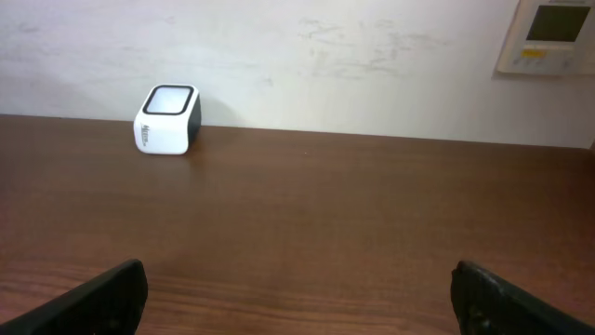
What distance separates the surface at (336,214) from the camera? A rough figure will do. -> Approximately 39 centimeters.
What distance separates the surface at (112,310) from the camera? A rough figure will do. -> Approximately 8 centimeters.
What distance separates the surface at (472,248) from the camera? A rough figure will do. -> Approximately 35 centimeters.
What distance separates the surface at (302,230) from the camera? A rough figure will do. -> Approximately 36 centimeters.
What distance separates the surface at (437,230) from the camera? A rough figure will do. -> Approximately 37 centimeters.
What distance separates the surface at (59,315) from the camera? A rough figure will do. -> Approximately 6 centimeters.
